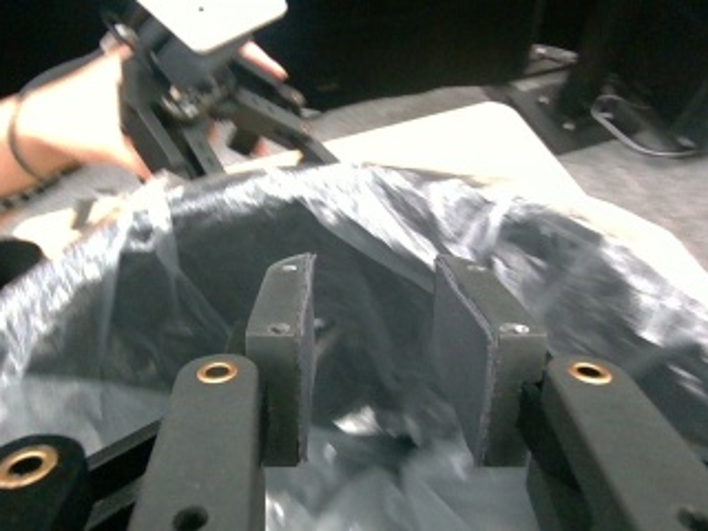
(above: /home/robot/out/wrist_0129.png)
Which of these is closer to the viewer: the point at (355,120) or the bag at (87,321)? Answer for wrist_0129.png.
The bag at (87,321) sits closer.
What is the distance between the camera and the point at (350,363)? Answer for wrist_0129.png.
I'd say 231 mm.
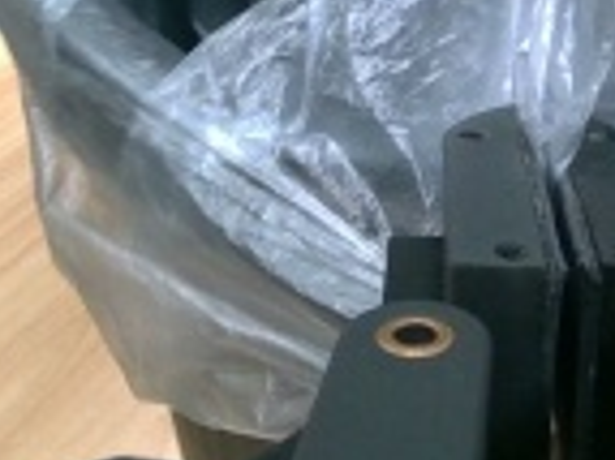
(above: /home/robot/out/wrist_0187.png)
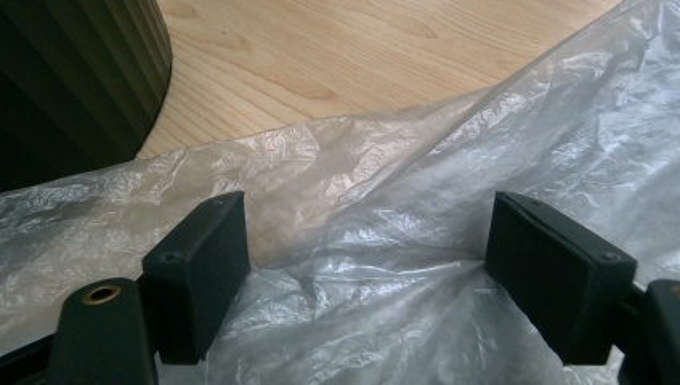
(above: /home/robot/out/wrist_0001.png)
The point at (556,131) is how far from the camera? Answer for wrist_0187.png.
Roughly 111 mm from the viewpoint.
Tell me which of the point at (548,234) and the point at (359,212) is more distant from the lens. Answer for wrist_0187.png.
I'd go with the point at (359,212).
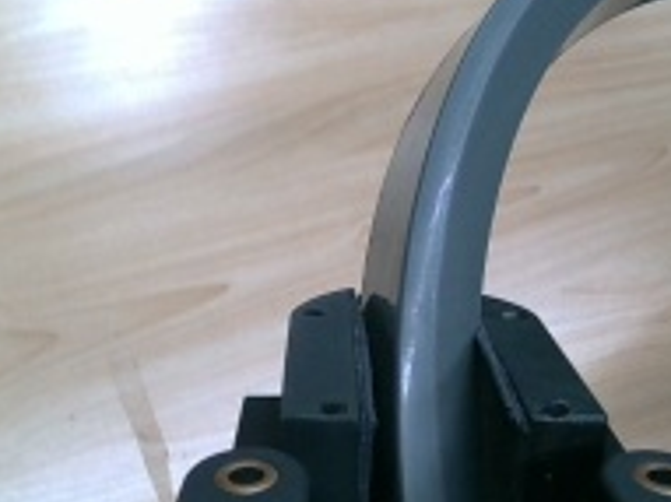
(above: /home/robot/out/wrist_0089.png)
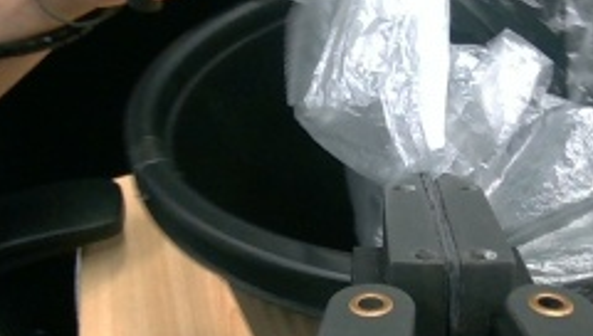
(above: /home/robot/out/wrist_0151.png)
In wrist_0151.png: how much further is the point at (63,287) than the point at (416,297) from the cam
Roughly 488 mm.
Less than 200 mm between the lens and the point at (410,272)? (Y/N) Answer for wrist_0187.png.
Y
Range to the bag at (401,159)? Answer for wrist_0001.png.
The bag at (401,159) sits about 116 mm away.
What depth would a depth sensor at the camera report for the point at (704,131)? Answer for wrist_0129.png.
It's 1333 mm away.
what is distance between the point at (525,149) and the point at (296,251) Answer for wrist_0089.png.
They're about 150 mm apart.
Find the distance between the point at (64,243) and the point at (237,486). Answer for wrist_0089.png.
I'd say 271 mm.
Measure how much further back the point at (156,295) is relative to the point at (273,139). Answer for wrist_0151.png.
196 mm more distance.
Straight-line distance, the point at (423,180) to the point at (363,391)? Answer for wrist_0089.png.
It's about 28 mm.
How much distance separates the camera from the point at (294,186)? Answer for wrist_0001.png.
Around 113 mm.
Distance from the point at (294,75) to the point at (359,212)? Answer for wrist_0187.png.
Straight line: 25 mm.
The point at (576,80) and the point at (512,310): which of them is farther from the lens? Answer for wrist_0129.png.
That would be the point at (576,80).
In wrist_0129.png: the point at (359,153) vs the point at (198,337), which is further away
Probably the point at (359,153).
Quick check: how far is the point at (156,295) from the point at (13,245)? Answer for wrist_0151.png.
About 129 mm.
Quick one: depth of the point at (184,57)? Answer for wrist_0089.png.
Somewhere near 393 mm.
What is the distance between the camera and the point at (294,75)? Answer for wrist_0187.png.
The camera is 146 mm from the point at (294,75).
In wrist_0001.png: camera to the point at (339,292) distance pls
Its depth is about 85 mm.
